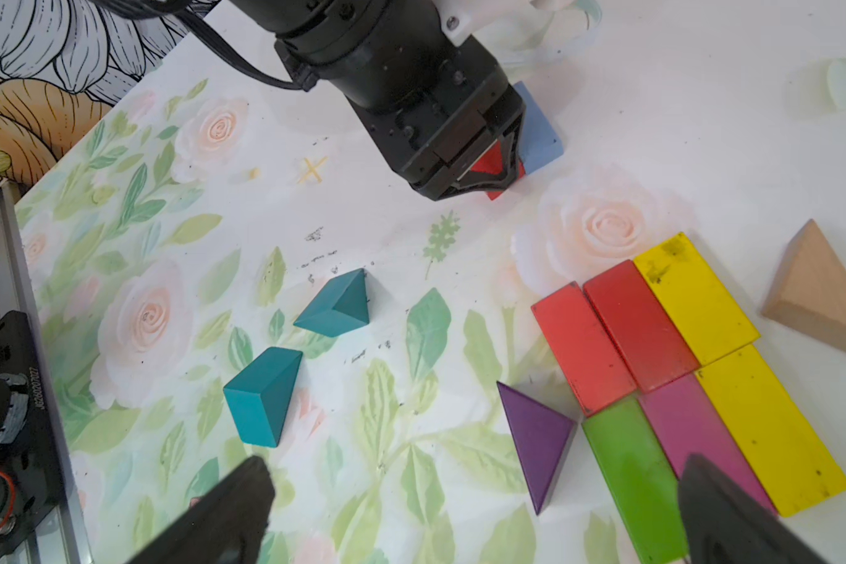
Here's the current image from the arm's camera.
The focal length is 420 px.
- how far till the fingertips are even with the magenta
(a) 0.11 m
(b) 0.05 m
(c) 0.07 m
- c
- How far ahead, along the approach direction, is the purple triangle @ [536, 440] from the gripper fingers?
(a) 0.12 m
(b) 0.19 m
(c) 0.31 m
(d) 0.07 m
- d
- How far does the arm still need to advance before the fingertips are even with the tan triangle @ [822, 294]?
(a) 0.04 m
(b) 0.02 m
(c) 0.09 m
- c
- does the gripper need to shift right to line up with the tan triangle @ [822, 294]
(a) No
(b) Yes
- b
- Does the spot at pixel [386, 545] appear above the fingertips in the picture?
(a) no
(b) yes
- a
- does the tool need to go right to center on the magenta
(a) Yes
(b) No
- a
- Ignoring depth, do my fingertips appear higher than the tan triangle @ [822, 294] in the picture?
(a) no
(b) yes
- a
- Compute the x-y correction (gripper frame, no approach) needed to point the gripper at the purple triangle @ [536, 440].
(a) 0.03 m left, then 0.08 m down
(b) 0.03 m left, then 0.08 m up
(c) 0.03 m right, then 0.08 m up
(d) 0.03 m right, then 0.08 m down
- d
